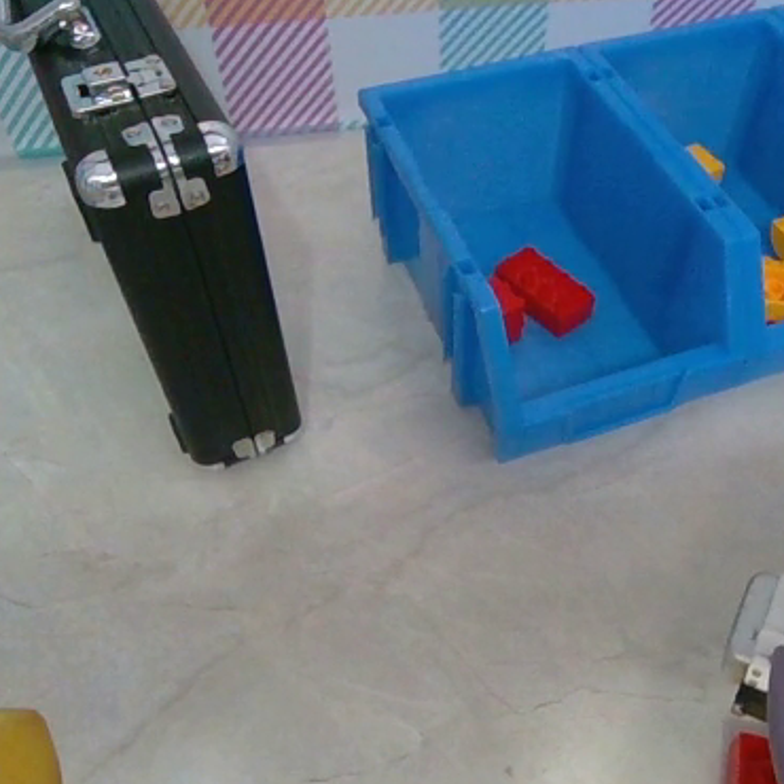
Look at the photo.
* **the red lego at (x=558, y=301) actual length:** 0.07 m
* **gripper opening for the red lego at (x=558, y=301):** 0.04 m
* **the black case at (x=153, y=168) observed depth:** 0.31 m
